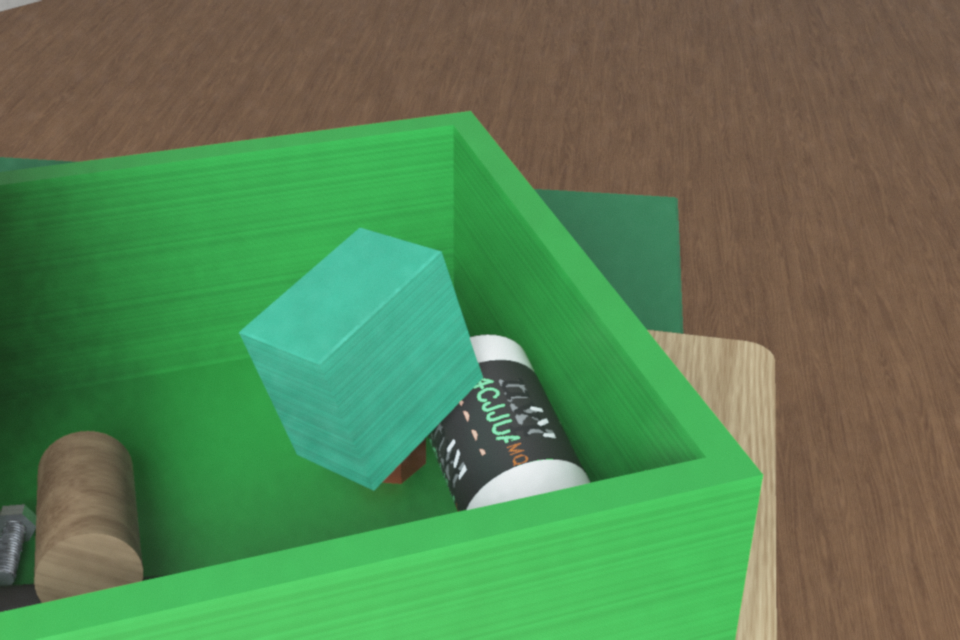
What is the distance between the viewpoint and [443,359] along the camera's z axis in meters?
0.487

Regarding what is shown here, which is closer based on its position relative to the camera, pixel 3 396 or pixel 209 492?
pixel 209 492

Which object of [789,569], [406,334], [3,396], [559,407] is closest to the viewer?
[406,334]

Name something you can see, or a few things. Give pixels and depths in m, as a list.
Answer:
- box (365,355): 0.453 m
- bolt (13,538): 0.537 m

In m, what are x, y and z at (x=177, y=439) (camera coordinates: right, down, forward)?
(-0.145, 0.057, 0.612)

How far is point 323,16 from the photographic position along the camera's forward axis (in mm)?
3454

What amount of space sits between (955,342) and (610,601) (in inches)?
74.94

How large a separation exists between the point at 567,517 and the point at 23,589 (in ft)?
0.753

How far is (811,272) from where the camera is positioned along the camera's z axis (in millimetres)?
2354

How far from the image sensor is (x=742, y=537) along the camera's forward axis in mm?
427

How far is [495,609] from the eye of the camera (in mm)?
406

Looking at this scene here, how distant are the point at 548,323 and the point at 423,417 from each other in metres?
0.089

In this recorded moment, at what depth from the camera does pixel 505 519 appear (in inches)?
15.53

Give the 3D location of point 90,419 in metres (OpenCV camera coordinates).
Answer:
(-0.190, 0.049, 0.624)

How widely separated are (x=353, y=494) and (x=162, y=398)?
0.406ft

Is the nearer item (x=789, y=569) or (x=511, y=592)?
(x=511, y=592)

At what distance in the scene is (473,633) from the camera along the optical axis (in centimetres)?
40.9

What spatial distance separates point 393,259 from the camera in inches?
18.59
